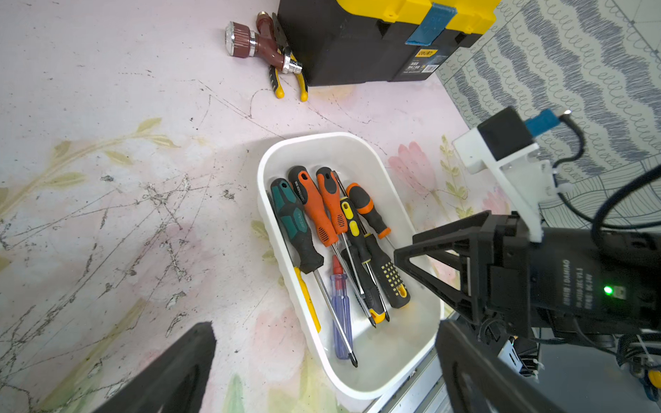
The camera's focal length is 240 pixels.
1. please estimate depth for pixel (544,68)
20.1 inches.
2. How far away from the viewer does pixel (136,254) sit?
8.7 inches.
3. I'd like the distance from the camera to pixel (343,46).
12.8 inches.
4. Give me the depth of pixel (309,10).
12.5 inches.
5. Tell which is farther away: pixel (556,269) or pixel (202,47).
Pixel (202,47).
